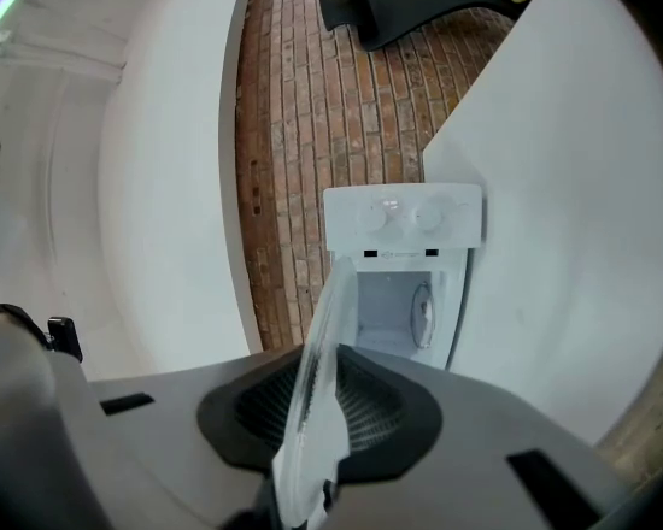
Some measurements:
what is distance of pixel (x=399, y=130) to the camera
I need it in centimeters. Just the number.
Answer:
51.4
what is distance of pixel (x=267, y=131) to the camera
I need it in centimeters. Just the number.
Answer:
58.9
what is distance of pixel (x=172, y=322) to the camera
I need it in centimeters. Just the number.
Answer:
78.9
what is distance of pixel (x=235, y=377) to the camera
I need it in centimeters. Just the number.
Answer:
6.3
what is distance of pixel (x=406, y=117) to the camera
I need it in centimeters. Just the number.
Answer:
49.6
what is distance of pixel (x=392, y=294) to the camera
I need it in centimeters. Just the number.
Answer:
56.0
